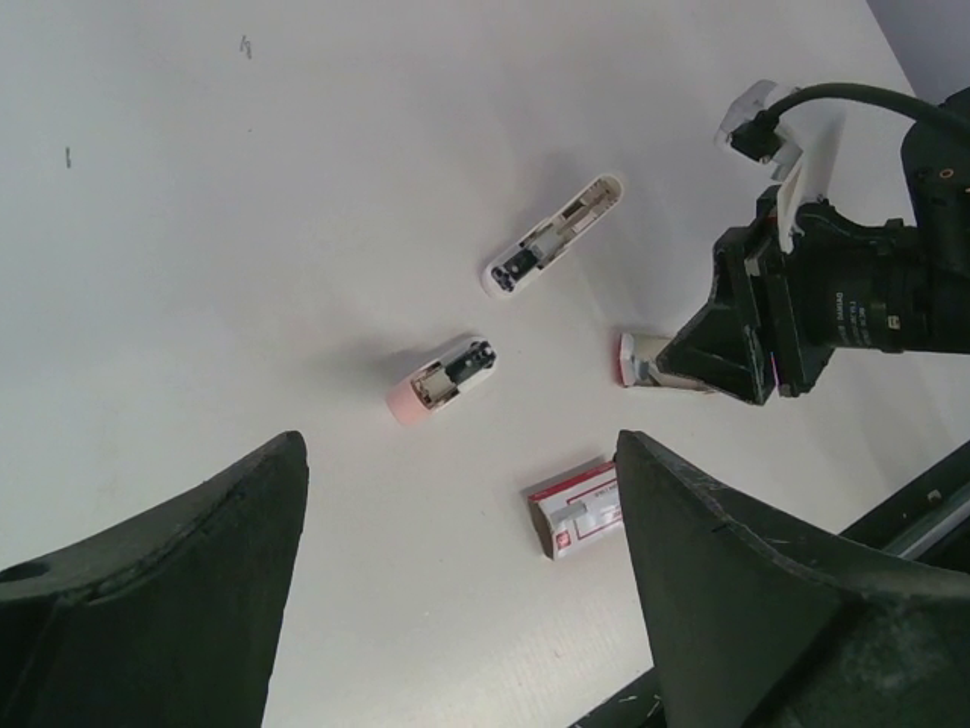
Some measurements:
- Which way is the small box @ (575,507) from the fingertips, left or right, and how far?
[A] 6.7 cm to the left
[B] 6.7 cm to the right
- B
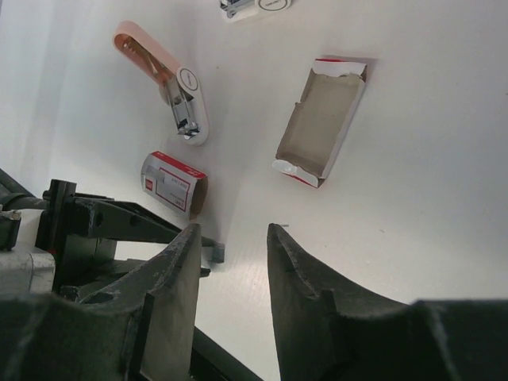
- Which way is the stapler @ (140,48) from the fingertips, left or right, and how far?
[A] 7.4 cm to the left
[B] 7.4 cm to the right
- A
